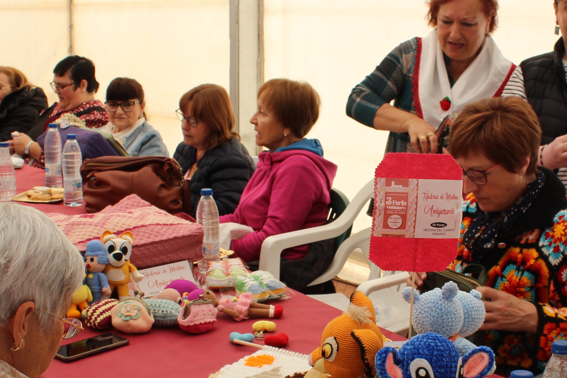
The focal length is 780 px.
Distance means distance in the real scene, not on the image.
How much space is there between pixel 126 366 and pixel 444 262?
0.94m

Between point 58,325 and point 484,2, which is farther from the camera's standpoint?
point 484,2

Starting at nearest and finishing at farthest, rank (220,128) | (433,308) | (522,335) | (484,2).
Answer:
(433,308) < (522,335) < (484,2) < (220,128)

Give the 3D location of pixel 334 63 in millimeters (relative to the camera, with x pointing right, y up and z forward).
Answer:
(400, 959, 6067)

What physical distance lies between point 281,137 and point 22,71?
7450mm

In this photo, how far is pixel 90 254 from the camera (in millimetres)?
2649

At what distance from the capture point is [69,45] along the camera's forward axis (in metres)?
9.84

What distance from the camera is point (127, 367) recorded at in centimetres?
218

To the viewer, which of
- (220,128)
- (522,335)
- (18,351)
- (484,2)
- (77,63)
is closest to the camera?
(18,351)

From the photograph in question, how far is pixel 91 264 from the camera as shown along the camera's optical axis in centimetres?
265

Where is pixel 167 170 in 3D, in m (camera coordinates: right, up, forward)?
(-0.54, 0.08, 3.78)

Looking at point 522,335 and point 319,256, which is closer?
point 522,335

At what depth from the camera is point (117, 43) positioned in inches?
344

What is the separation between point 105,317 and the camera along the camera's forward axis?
2.47m

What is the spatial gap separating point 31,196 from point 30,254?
123 inches

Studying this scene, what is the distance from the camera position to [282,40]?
659 cm

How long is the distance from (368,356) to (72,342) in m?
1.02

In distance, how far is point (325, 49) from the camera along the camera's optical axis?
613cm

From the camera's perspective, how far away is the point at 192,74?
24.7 feet

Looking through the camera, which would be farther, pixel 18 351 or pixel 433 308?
pixel 433 308

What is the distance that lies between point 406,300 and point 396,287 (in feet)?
2.27

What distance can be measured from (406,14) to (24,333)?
176 inches

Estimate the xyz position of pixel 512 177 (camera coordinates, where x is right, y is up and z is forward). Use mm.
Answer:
(718, 38, 2395)
